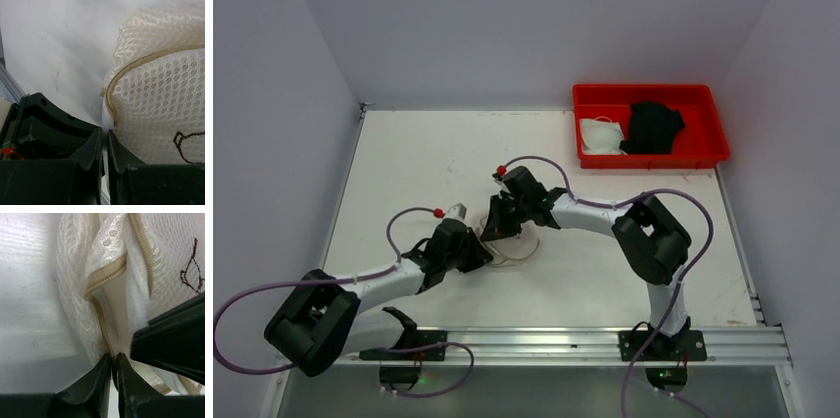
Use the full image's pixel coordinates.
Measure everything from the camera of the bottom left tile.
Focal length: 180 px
The distance separating the bag seen at [162, 268] from the fingertips is 3.0 in.
